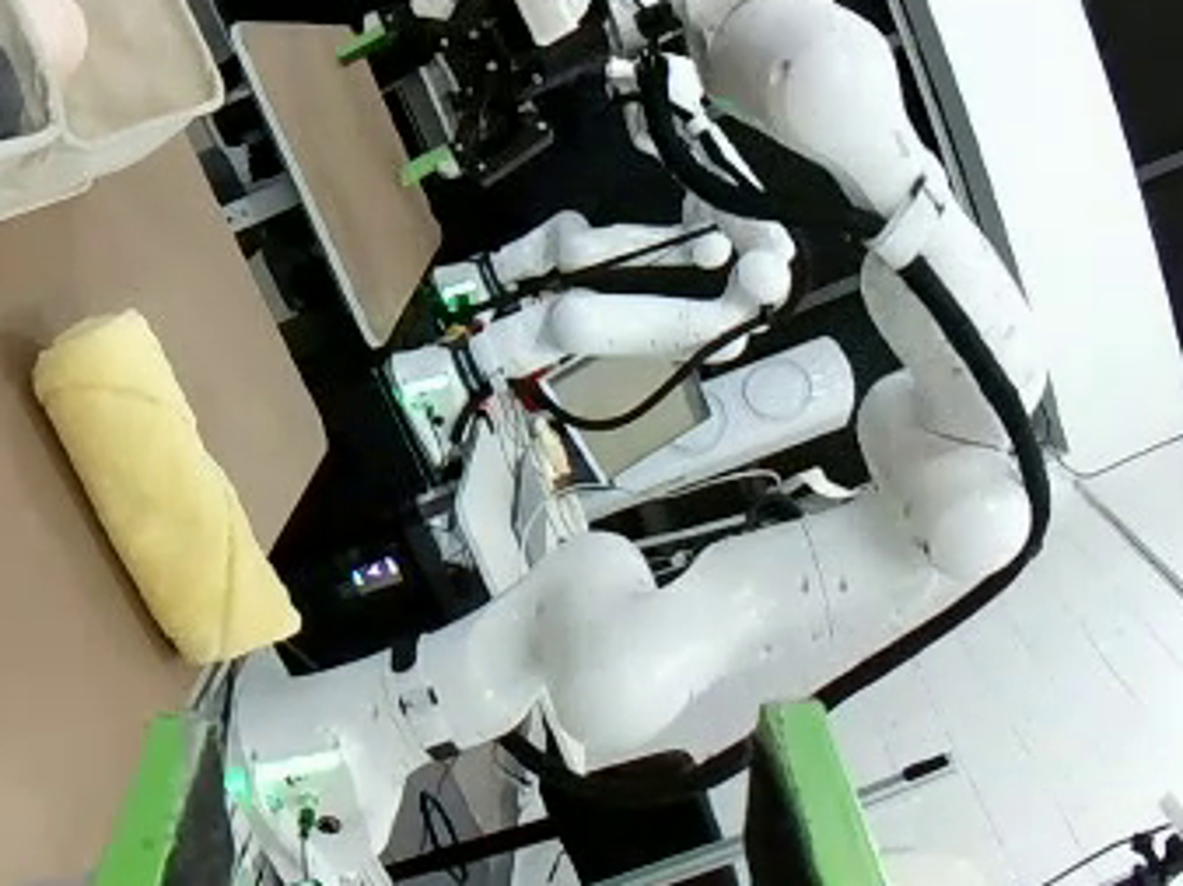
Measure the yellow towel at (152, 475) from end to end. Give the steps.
Real size ≈ 21.4 cm
Edges: (76, 327), (244, 654)
Apparent size = √((244 - 76)² + (654 - 327)²) = 368 px
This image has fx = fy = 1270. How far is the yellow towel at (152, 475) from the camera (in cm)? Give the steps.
Distance from the camera = focal length × real size / apparent size = 1270 × 21.4 / 368 = 73.9 cm
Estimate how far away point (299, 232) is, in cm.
218.9
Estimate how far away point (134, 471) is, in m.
0.71
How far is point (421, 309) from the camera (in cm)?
234.6
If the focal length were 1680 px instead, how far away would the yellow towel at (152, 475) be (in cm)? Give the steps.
Distance from the camera = focal length × real size / apparent size = 1680 × 21.4 / 368 = 97.7 cm
